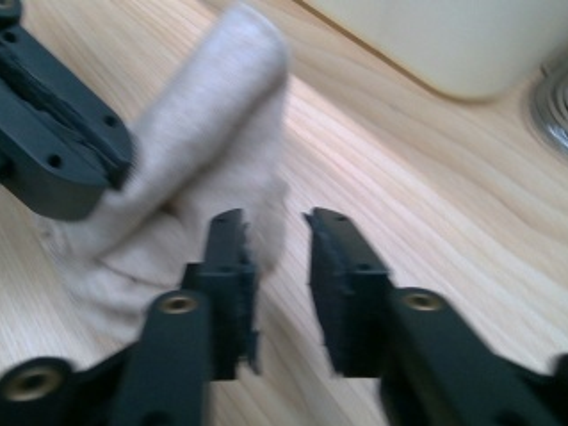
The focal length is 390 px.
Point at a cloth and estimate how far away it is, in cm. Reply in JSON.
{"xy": [207, 132], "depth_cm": 9.1}
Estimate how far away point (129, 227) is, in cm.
10.4
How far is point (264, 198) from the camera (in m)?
0.103
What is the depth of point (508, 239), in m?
0.139
